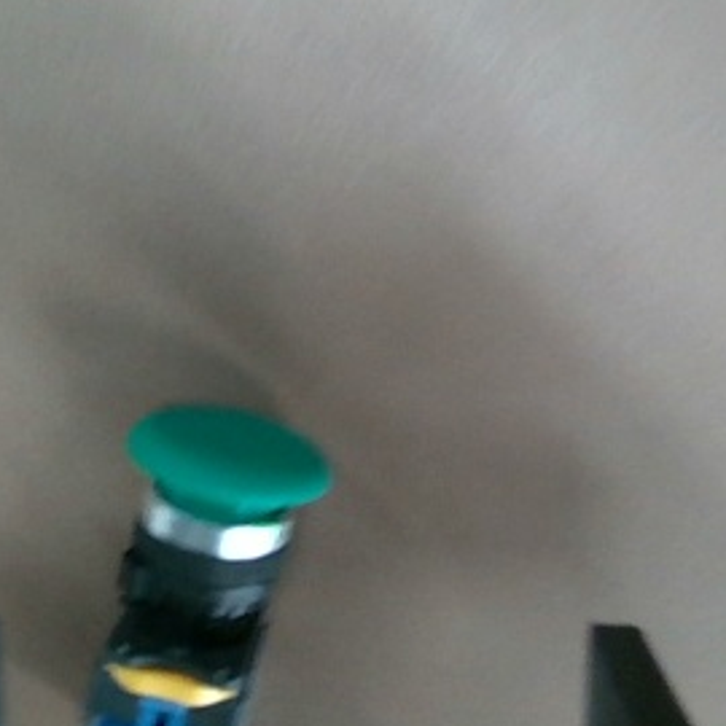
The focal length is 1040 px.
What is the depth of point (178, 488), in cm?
19.4
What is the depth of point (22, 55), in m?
0.207
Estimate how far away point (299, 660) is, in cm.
22.7
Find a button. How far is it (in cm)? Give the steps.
Location: (227, 469)
Edge pixels: (128, 451), (332, 485)
Size in pixels = √((332 − 128)² + (485 − 451)²) = 207 px
Actual size ≈ 4.0 cm
Distance = focal length × actual size / size in pixels = 1040 × 4.0 / 207 = 20.1 cm
